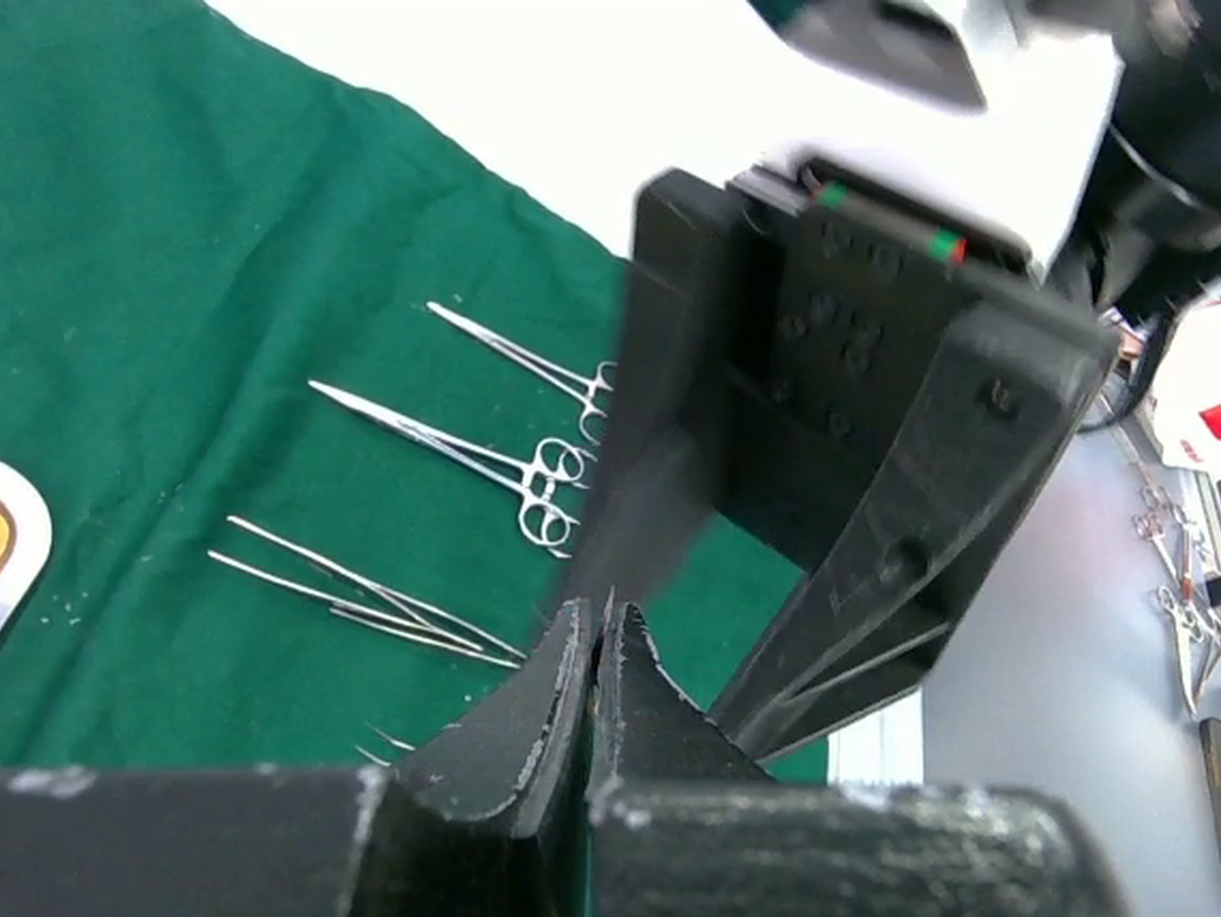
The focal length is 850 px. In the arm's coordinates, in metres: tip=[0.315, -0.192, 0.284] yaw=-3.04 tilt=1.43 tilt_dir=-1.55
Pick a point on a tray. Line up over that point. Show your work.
Tray: pixel (1, 508)
Where the gripper would land: (320, 835)
Error right in the image ≈ -0.150 m
Error up in the image ≈ 0.111 m
Image right, in the arm's axes = (cos(yaw), sin(yaw)) = (cos(-3.04), sin(-3.04)) = (-0.995, -0.101)
Image up, in the arm's axes = (-sin(yaw), cos(yaw)) = (0.101, -0.995)
Move = error right × image right + error up × image up = -0.150 × (-0.995, -0.101) + 0.111 × (0.101, -0.995) = (0.160, -0.095) m
Goal = tip + move = (0.315, -0.192) + (0.160, -0.095) = (0.475, -0.287) m
Distance to move = √(0.160² + (-0.095)²) = 0.186 m
Lined up before the move (within 0.02 m)? 0.186 ≥ 0.02, so no
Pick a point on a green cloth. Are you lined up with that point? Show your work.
Green cloth: pixel (204, 226)
Where the gripper would land: (320, 835)
Error right in the image ≈ -0.119 m
Error up in the image ≈ 0.297 m
Image right, in the arm's axes = (cos(yaw), sin(yaw)) = (cos(-3.04), sin(-3.04)) = (-0.995, -0.101)
Image up, in the arm's axes = (-sin(yaw), cos(yaw)) = (0.101, -0.995)
Move = error right × image right + error up × image up = -0.119 × (-0.995, -0.101) + 0.297 × (0.101, -0.995) = (0.148, -0.283) m
Goal = tip + move = (0.315, -0.192) + (0.148, -0.283) = (0.463, -0.475) m
Distance to move = √(0.148² + (-0.283)²) = 0.319 m
Lined up (within 0.02 m)? 0.319 ≥ 0.02, so no
